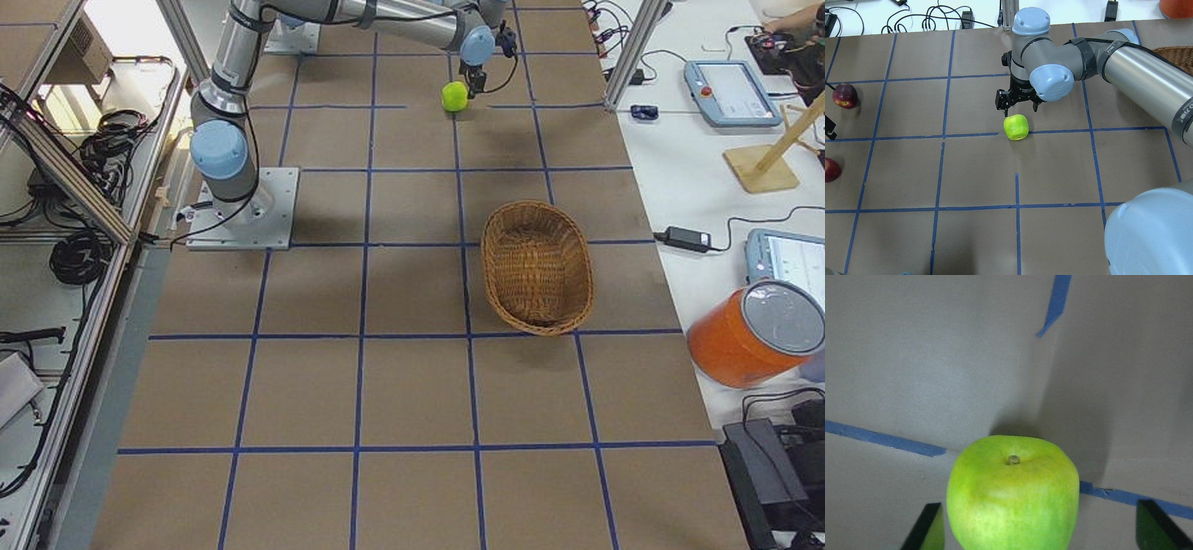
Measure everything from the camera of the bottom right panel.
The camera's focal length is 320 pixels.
The gap from the gripper tips to the green apple located at <1013, 496> is around 1.4 cm.
